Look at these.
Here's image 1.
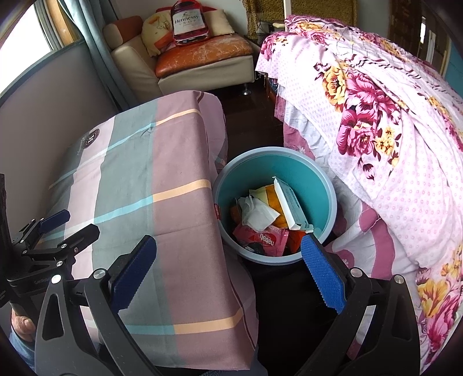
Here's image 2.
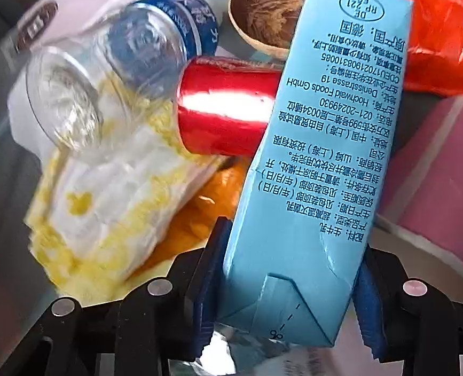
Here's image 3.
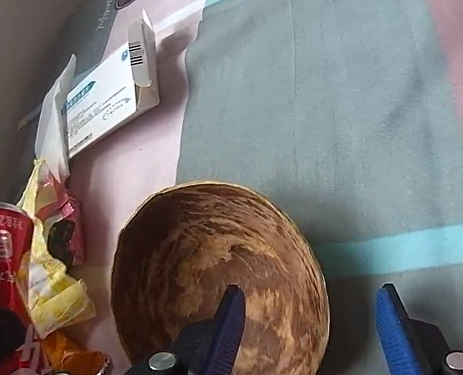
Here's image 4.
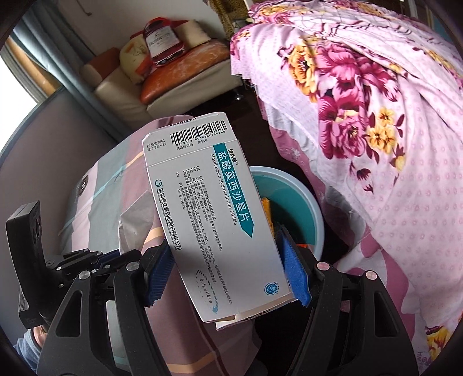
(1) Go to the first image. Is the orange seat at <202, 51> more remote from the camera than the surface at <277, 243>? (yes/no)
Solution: Yes
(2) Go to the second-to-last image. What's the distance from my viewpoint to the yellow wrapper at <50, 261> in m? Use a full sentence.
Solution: The yellow wrapper at <50, 261> sits 0.214 m from the camera.
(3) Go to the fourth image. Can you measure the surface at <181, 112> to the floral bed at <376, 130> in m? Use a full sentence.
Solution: The surface at <181, 112> and the floral bed at <376, 130> sit about 1.130 m from each other.
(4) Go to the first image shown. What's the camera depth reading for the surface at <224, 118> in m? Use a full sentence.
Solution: The z-distance from the camera to the surface at <224, 118> is 0.611 m.
